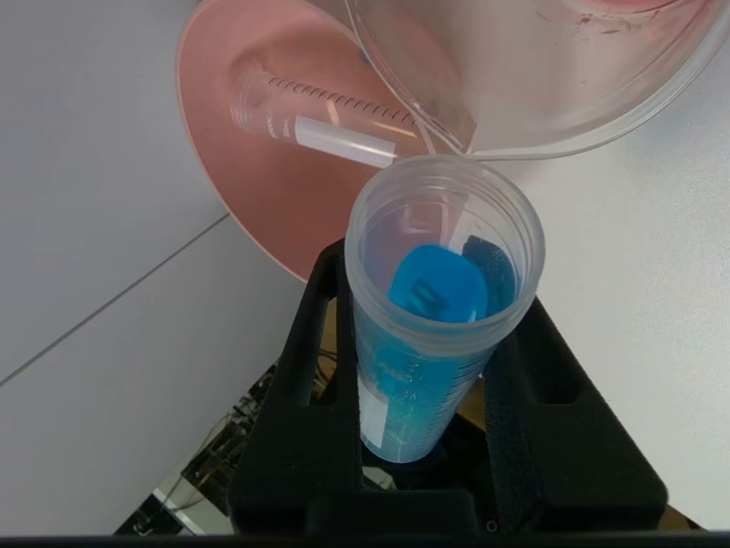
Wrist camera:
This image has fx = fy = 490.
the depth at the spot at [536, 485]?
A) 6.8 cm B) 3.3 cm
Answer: A
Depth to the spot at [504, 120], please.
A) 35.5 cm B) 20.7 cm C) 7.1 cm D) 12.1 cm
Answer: D
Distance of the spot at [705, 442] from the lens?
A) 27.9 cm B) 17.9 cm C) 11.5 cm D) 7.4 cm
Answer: A
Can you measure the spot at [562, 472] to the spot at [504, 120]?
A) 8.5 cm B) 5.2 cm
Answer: A
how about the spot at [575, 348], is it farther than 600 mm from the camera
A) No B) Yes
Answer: A
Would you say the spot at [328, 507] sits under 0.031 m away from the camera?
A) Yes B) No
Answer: B
